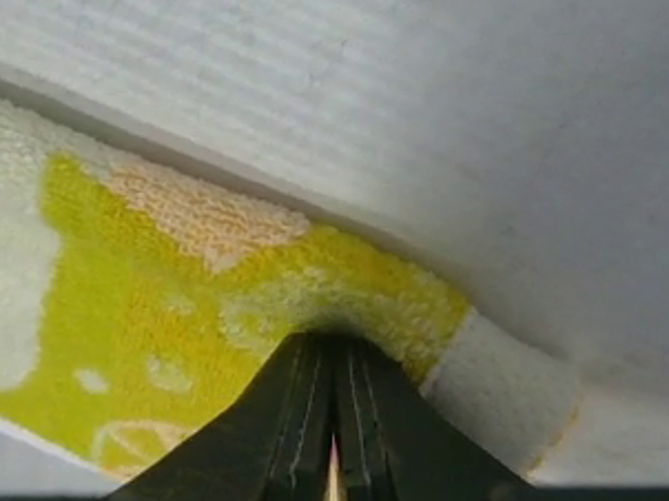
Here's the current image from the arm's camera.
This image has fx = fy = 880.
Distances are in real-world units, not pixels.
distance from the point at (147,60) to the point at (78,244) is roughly 4.4 cm
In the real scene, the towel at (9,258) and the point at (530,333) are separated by 9.5 cm, point to point.
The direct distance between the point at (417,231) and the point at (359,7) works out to 3.6 cm.
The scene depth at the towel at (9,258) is 16.2 cm.
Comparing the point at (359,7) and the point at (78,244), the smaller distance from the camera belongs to the point at (359,7).
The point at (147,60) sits 11.9 cm from the camera.
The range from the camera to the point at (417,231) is 12.4 cm.
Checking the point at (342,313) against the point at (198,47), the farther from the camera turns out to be the point at (342,313).
